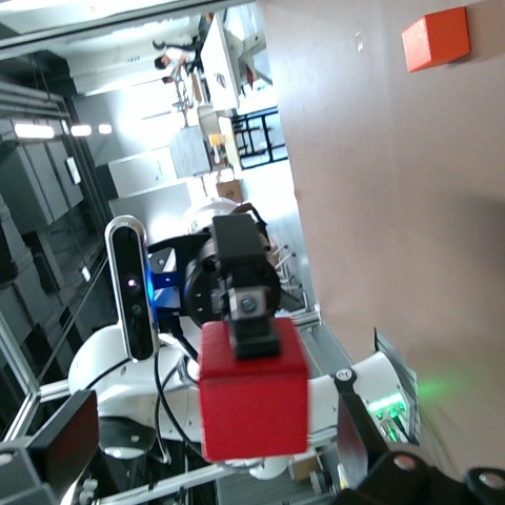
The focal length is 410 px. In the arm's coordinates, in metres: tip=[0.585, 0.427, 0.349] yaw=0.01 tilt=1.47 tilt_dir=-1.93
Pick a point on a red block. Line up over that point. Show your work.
Red block: pixel (254, 400)
Where the gripper would land: right of the picture
Error right in the picture ≈ 0.004 m
Error up in the picture ≈ -0.022 m
Picture right, in the arm's axes = (cos(yaw), sin(yaw)) = (cos(0.01), sin(0.01)) = (1.000, 0.010)
Picture up, in the arm's axes = (-sin(yaw), cos(yaw)) = (-0.010, 1.000)
Move = error right * picture right + error up * picture up = 0.004 * (1.000, 0.010) + (-0.022) * (-0.010, 1.000) = (0.004, -0.022) m
New position = tip + move = (0.585, 0.427) + (0.004, -0.022) = (0.589, 0.405) m
Length of the move = sqrt(0.004^2 + (-0.022)^2) = 0.022 m
Lined up to begin with (within 0.02 m)? 0.022 >= 0.02, so no
